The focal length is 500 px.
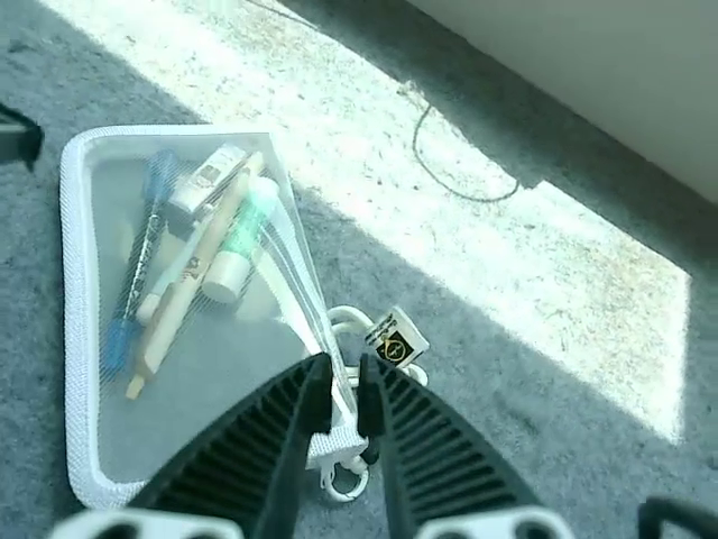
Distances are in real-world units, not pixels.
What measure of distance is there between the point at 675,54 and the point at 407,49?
226mm

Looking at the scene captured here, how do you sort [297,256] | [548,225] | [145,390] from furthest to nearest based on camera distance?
[548,225] → [297,256] → [145,390]

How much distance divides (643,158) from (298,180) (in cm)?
34.3

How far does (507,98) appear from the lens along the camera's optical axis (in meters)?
0.469

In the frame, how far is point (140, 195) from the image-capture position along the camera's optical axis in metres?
0.298

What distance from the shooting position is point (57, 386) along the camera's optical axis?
232mm

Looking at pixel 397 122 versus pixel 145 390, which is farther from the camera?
pixel 397 122

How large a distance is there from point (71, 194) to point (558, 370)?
0.302 meters

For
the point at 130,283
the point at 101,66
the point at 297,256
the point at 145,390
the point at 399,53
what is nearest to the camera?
the point at 145,390

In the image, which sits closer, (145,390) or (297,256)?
(145,390)

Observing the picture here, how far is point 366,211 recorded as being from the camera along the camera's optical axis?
34.5 cm

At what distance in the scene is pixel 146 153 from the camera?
1.033 feet

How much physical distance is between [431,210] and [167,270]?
7.20 inches

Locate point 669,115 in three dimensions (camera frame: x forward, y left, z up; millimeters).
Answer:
(458, -268, 140)

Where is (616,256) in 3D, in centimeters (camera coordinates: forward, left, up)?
(39.9, -19.2, 1.1)

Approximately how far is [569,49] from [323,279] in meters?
0.333

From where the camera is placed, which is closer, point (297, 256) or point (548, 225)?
point (297, 256)

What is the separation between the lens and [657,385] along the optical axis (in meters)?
0.343

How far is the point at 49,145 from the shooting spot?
29.9 cm

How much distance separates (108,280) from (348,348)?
132mm

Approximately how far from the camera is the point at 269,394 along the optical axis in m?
0.111

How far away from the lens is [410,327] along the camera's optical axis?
0.260 meters

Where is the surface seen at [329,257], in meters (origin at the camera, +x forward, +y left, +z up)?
(0.315, 0.027, 0.008)
